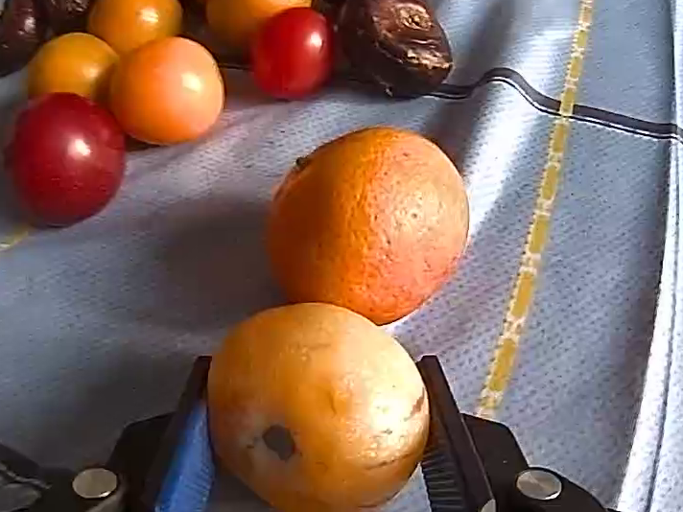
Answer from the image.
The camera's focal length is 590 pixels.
Q: Making a collage where they overlap and the real depth order is kept, which of the orange seen at (371,217) or the red tomato seen at (292,48) goes behind?
A: the red tomato
Q: Would the orange seen at (371,217) need a longer hook than the red tomato seen at (292,48) to pull it in to the camera?
A: no
